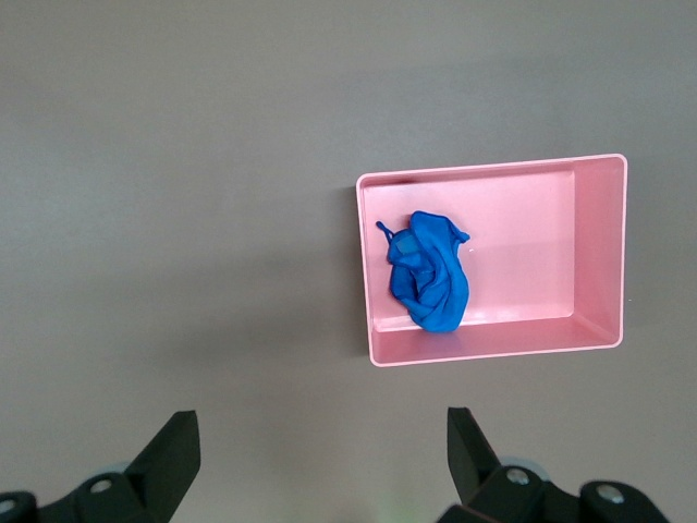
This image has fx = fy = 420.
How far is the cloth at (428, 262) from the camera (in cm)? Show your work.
Actual size ≈ 17.7 cm
Edges: (418, 210), (443, 332)
Size in the image = √((443 - 418)² + (332 - 210)²) = 125 px
Distance = focal length × actual size / size in the image = 420 × 17.7 / 125 = 59.5 cm
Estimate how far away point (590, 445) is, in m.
0.665
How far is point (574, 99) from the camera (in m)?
0.576
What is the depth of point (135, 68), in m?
0.572
